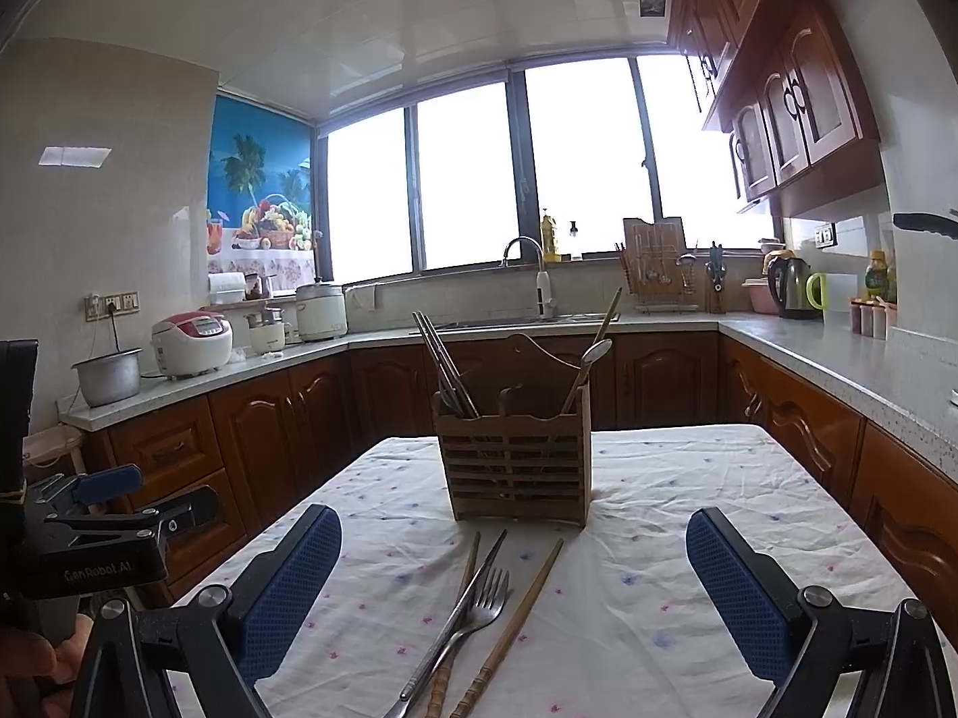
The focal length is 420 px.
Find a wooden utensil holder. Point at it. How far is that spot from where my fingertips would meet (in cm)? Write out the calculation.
Where the fingertips would meet: at (514, 501), depth ~ 12.9 cm
Wooden utensil holder: at (526, 467), depth ~ 39.6 cm
Forward = object depth - fingertip depth = 39.6 - 12.9 = 26.7 cm
Right of the fingertips ~ 1.4 cm
Down from the fingertips ~ 4.2 cm
Straight-line distance = sqrt(forward**2 + right**2 + down**2) = sqrt(26.7**2 + 1.4**2 + 4.2**2) = 27.1 cm
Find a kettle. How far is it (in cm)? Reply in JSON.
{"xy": [789, 272], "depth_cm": 121.2}
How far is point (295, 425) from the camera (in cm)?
133.8
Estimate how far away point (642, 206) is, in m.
1.879
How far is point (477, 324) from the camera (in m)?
1.954
